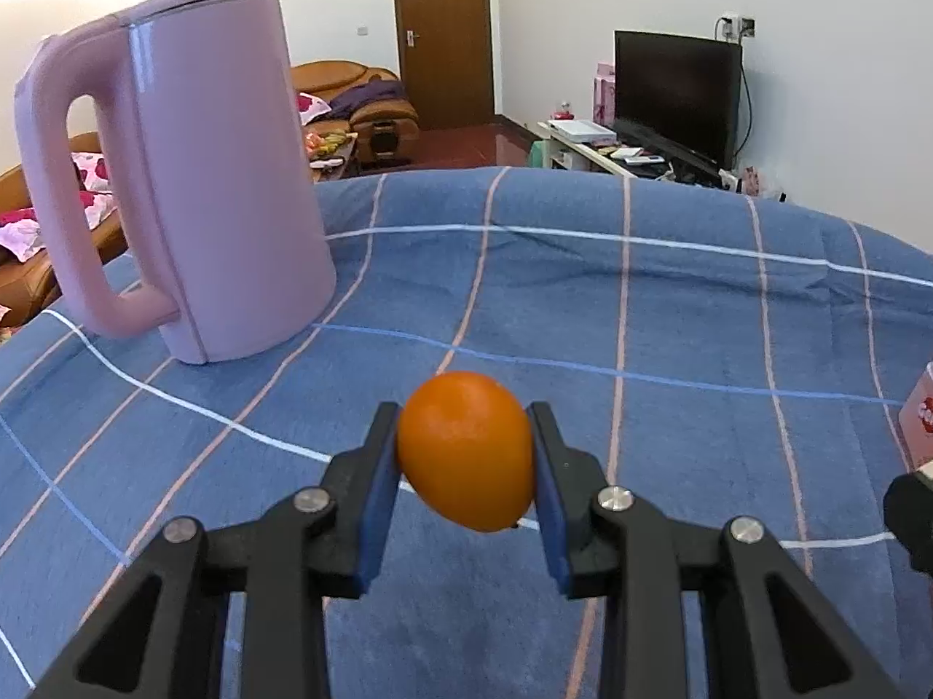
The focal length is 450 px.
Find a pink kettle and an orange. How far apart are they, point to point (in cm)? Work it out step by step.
Pink kettle: pixel (186, 76), depth ≈ 16.4 cm
Orange: pixel (465, 434), depth ≈ 9.6 cm
Gap in the image plane ≈ 19.3 cm
Depth gap = 16.4 - 9.6 = 6.8 cm
Total distance = sqrt(gap in the image plane^2 + depth gap^2) = sqrt(19.3^2 + 6.8^2) = 20.5 cm
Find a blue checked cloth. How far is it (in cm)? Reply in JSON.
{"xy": [736, 349], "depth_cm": 21.9}
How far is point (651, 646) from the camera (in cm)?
4.4
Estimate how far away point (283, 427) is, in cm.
19.8
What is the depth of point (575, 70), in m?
2.479
